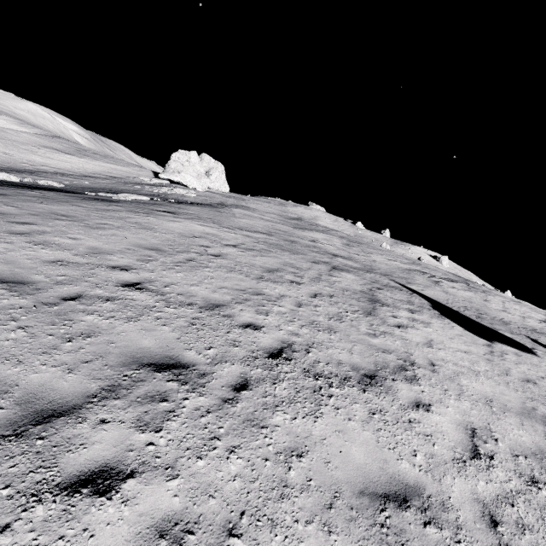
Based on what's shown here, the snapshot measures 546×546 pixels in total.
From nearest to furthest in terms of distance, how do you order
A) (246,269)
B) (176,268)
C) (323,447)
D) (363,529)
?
(363,529) < (323,447) < (176,268) < (246,269)

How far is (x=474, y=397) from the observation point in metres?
6.81

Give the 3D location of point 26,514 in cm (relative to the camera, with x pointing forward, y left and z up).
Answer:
(255, 230, -226)

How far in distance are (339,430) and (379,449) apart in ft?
2.27

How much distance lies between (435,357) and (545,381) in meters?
4.34

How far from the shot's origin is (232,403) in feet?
14.7

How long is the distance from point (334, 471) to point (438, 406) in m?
3.50

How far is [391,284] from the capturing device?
15.6 metres

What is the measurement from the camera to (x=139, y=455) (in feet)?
10.9

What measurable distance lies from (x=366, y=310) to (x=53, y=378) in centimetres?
909

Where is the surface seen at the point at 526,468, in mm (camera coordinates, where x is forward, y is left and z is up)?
(5098, -4739, -3656)

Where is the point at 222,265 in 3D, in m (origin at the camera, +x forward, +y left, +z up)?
(10.03, 1.87, 0.27)

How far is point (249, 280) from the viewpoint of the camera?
373 inches

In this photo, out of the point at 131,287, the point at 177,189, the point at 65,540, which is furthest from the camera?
the point at 177,189

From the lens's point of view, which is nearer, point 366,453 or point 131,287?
point 366,453

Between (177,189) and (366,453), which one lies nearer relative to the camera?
(366,453)

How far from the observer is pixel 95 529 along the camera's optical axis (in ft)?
8.55

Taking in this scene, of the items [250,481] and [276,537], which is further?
[250,481]

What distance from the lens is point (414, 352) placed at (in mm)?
8109

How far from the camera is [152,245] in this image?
993 cm

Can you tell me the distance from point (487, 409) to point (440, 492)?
11.7 feet

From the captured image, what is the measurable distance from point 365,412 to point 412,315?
290 inches

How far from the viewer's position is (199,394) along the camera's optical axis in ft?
14.6
